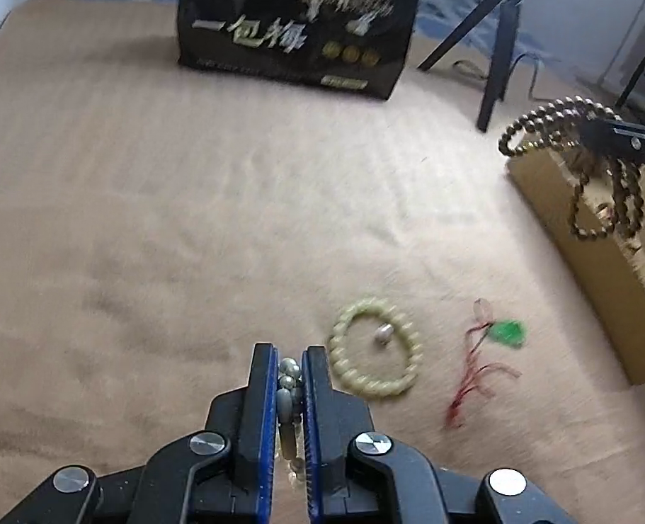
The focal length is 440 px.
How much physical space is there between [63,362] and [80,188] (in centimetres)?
13.6

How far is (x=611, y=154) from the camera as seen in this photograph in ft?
0.638

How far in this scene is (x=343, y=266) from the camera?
296 millimetres

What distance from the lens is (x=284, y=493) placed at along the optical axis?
20.5cm

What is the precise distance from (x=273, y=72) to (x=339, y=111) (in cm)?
8.1

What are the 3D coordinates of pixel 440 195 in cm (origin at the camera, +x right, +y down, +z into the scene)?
(10.3, -5.7, 36.8)

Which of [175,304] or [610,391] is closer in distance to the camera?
[175,304]

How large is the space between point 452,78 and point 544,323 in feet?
1.247

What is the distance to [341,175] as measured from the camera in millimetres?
354

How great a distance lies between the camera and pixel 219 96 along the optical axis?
385 millimetres

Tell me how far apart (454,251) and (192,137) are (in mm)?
231

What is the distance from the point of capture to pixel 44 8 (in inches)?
16.68

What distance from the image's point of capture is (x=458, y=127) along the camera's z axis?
1.493 ft

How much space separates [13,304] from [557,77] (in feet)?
2.965

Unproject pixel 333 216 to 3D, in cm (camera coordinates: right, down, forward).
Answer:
(0.9, -3.4, 32.3)

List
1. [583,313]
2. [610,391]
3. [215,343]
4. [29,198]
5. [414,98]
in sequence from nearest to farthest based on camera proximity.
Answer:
1. [215,343]
2. [29,198]
3. [610,391]
4. [583,313]
5. [414,98]

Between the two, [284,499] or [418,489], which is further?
[284,499]

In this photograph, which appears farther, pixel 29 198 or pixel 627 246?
pixel 627 246

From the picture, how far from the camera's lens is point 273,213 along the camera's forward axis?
31.0cm

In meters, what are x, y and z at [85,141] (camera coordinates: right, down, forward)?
(-0.193, -0.098, 0.309)

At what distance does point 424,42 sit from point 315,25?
28.7cm

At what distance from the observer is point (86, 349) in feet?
0.712

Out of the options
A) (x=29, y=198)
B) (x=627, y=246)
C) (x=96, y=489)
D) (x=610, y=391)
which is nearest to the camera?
(x=96, y=489)
